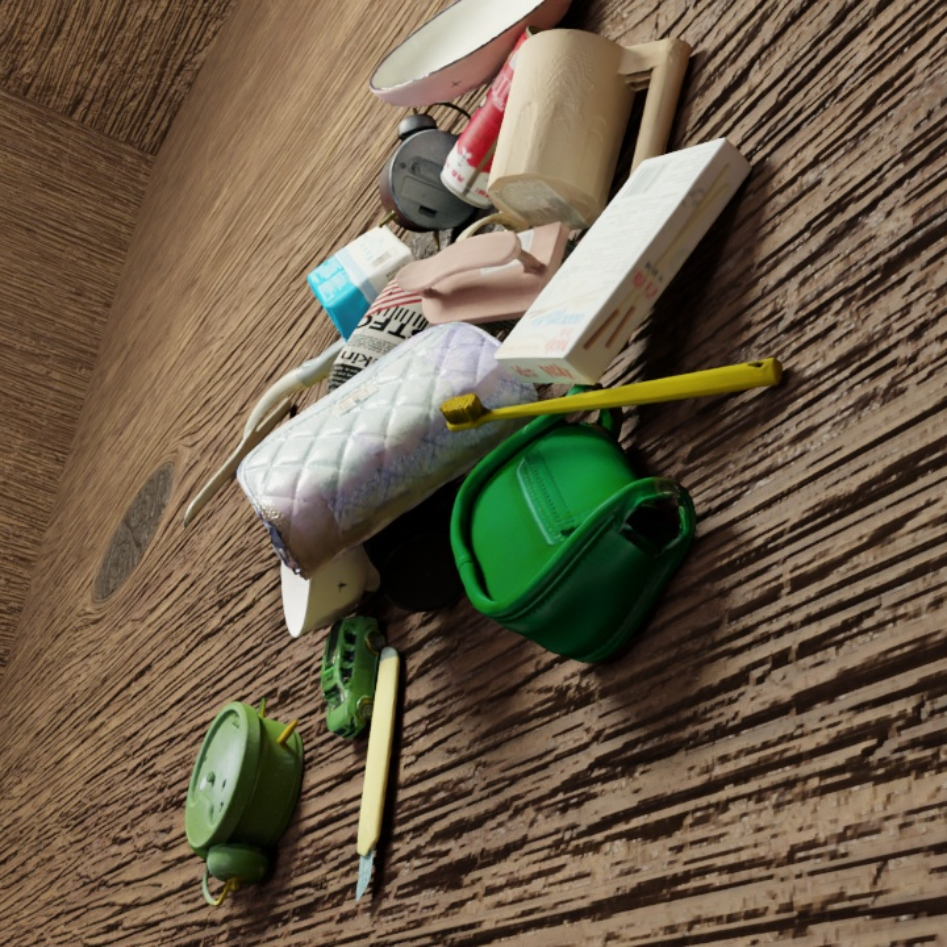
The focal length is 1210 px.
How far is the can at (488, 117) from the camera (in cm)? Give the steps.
Edges: (525, 29), (483, 208)
Real size across the view: about 14.3 cm
Size in pixels = sqrt((525 - 483)^2 + (208 - 29)^2) = 184 px
Depth = focal length * real size / size in pixels = 1210 * 14.3 / 184 = 94.0 cm
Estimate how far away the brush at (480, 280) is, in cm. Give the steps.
Edges: (392, 283), (564, 257)
Real size across the view: about 12.0 cm
Size in pixels = sqrt((564 - 392)^2 + (283 - 257)^2) = 174 px
Depth = focal length * real size / size in pixels = 1210 * 12.0 / 174 = 83.4 cm
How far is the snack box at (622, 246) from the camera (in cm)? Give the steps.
Edges: (723, 137), (535, 384)
Real size across the view: about 17.5 cm
Size in pixels = sqrt((723 - 535)^2 + (384 - 137)^2) = 310 px
Depth = focal length * real size / size in pixels = 1210 * 17.5 / 310 = 68.3 cm
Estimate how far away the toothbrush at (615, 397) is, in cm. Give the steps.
Edges: (443, 416), (784, 368)
Real size across the view: about 17.8 cm
Size in pixels = sqrt((784 - 443)^2 + (416 - 368)^2) = 344 px
Depth = focal length * real size / size in pixels = 1210 * 17.8 / 344 = 62.6 cm
